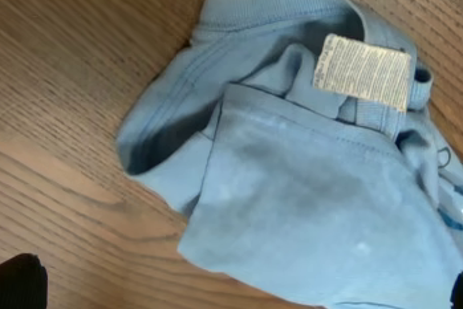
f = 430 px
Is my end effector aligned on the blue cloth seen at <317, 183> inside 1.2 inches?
no
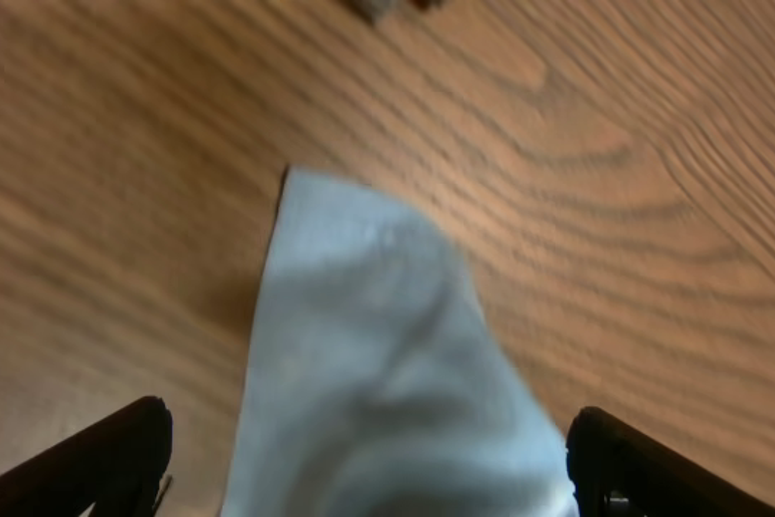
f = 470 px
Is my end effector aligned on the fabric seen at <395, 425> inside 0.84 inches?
no
